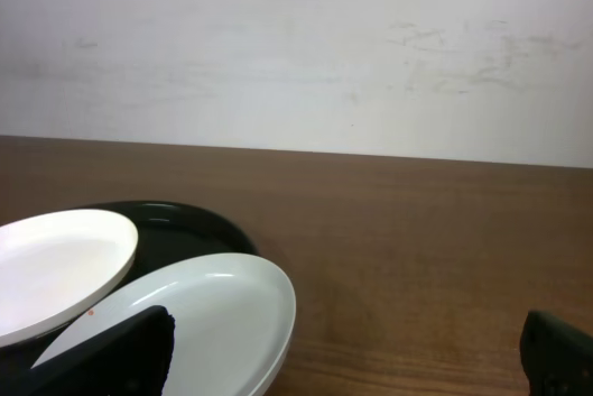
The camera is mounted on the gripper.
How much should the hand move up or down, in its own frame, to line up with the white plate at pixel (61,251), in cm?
15.2 down

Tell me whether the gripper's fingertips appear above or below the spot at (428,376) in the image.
above

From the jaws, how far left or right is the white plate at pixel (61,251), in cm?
31.3 left

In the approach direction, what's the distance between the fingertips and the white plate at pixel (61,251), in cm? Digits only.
25.8

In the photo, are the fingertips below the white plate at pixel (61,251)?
yes

